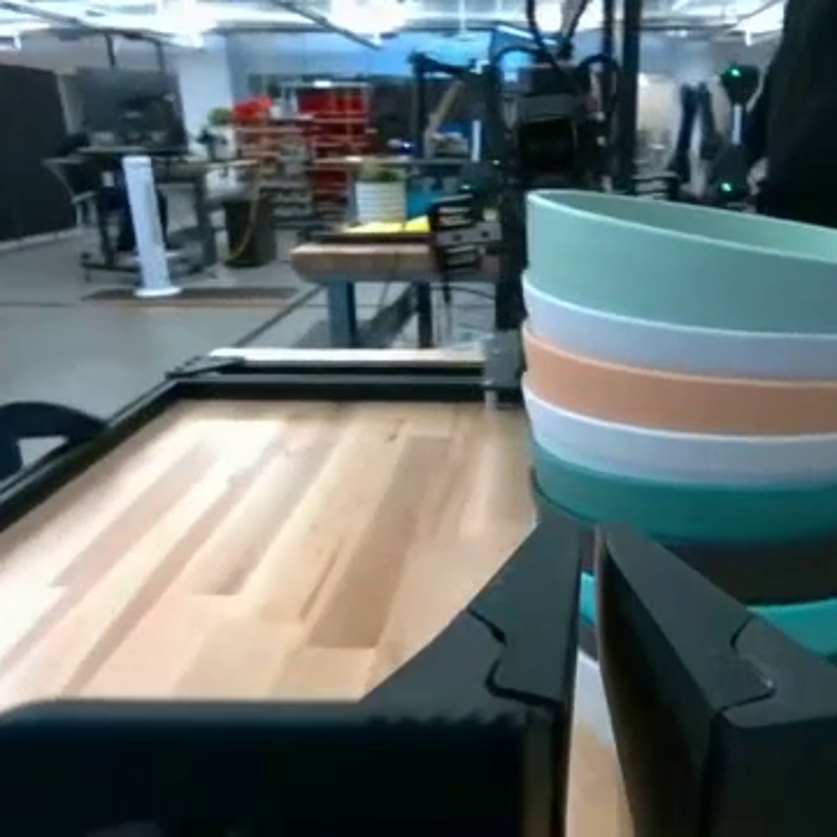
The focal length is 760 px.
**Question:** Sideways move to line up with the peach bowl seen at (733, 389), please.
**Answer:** Something like 4.7 cm to the right.

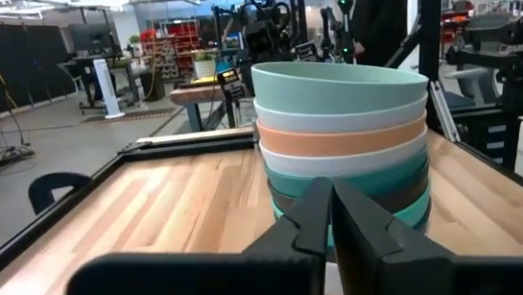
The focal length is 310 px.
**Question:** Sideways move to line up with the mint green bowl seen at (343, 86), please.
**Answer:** Something like 1.5 cm to the right.

